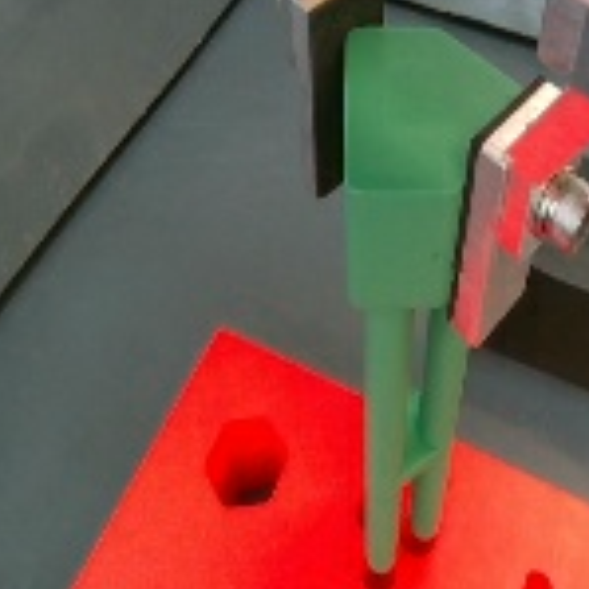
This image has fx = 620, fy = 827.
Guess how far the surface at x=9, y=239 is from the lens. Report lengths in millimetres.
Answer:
393
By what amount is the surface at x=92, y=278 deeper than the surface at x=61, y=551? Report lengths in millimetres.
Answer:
88
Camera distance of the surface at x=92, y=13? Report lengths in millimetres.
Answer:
447
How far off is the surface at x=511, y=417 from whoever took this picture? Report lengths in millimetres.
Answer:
317
